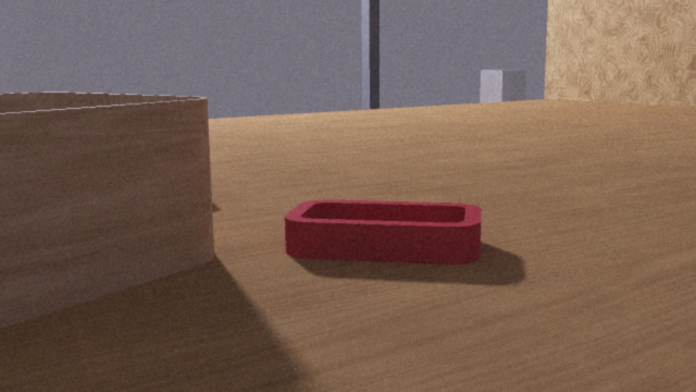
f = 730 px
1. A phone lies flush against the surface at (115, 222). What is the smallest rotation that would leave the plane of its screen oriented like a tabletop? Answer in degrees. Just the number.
90
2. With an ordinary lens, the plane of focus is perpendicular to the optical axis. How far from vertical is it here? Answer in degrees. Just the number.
11
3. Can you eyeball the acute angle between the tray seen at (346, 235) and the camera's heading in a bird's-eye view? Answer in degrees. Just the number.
79
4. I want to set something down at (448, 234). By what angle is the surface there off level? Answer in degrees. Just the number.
90
